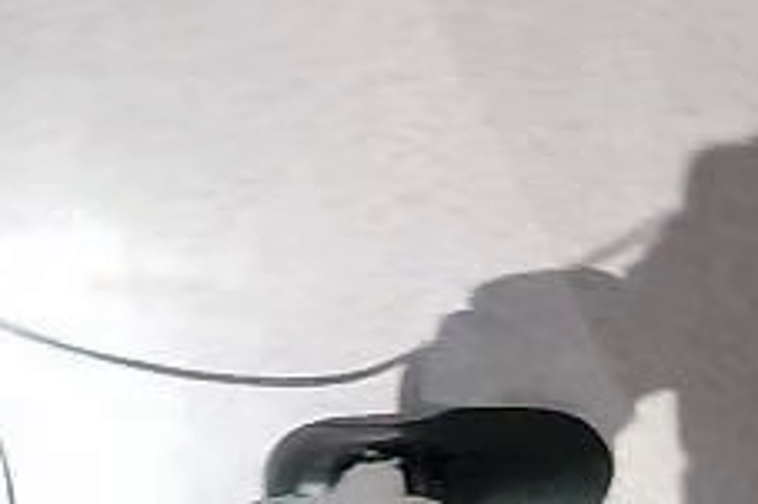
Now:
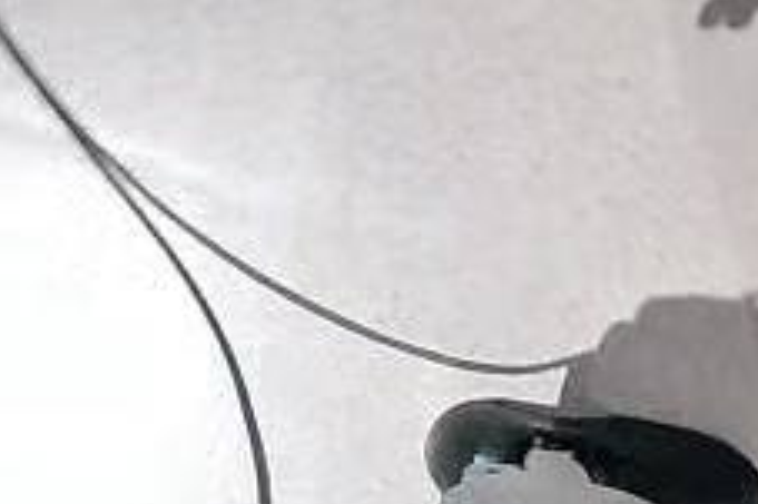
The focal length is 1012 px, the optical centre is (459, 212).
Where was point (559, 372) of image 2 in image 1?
[397, 371]
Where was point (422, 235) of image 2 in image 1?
[221, 270]
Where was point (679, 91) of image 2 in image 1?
[452, 73]
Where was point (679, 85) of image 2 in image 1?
[451, 66]
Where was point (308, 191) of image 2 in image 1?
[92, 251]
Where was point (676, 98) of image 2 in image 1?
[450, 80]
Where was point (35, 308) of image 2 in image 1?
out of view
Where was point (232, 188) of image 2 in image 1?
[10, 264]
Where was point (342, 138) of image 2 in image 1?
[117, 189]
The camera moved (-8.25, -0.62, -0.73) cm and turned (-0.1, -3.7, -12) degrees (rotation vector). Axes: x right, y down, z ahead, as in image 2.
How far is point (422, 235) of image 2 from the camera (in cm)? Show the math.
Match in image 1: (221, 270)
Lens distortion: small
Without the rotation = (221, 270) rotated by (0.1, 3.7, 12) degrees = (282, 224)
Shift in x = 282 - 422 = -140 px
Pixels from centre = 282 - 459 = -177 px
Depth = (focal length × move right - pixels from centre × move ahead) / shift = (1012 × (-8.25) - (-177) × (-0.73)) / (-140) = (-8349 - 129.21) / (-140) = -8478.21 / (-140) = 60.6 cm
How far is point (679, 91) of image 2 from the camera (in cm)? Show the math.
Match in image 1: (452, 73)
Lens distortion: small
Without the rotation = (452, 73) rotated by (0.1, 3.7, 12) degrees = (546, 79)
Shift in x = 546 - 679 = -133 px
Pixels from centre = 546 - 459 = 87 px
Depth = (focal length × move right - pixels from centre × move ahead) / shift = (1012 × (-8.25) - 87 × (-0.73)) / (-133) = (-8349 - (-63.51)) / (-133) = -8285.49 / (-133) = 62.3 cm
